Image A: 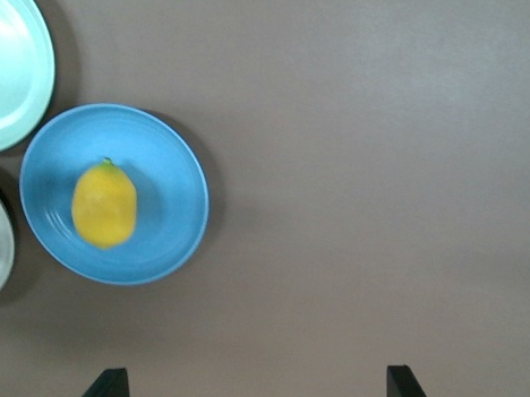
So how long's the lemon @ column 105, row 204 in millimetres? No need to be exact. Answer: 91 millimeters
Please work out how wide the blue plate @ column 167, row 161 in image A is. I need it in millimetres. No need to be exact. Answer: 197 millimeters
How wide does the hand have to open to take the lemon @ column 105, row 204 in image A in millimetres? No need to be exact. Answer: 59 millimeters
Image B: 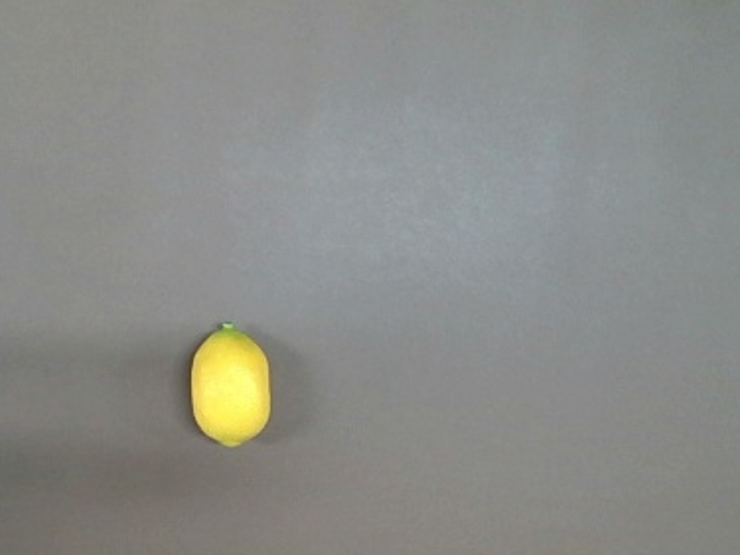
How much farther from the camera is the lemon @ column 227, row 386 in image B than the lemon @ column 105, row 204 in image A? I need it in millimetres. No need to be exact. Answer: 120 millimeters
